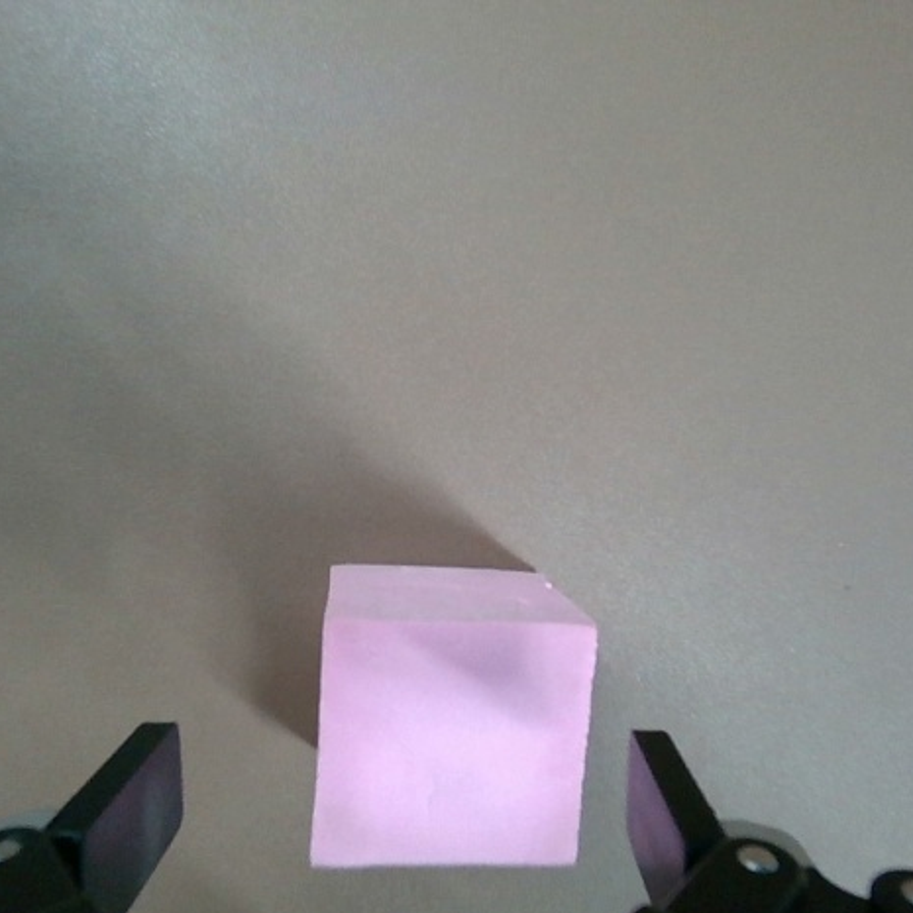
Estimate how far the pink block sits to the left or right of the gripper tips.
Right: 11 mm.
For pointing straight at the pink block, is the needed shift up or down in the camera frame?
Up.
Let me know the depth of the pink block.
167 mm.
